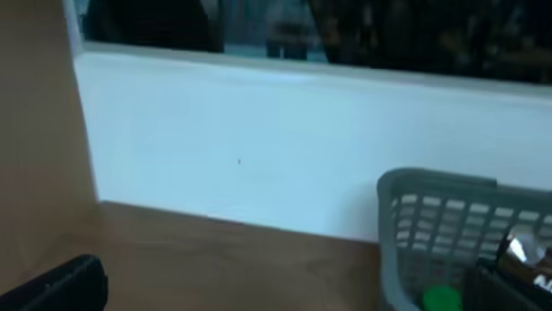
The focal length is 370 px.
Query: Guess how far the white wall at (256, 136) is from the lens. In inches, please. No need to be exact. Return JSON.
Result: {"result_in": 30}
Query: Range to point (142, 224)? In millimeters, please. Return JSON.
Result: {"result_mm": 852}
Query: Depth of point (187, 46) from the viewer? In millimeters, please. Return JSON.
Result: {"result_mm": 745}
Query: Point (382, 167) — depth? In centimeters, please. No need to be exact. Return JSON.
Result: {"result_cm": 74}
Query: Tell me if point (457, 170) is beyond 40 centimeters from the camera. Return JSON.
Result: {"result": true}
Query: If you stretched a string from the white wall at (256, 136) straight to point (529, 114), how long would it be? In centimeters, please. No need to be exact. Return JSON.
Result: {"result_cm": 51}
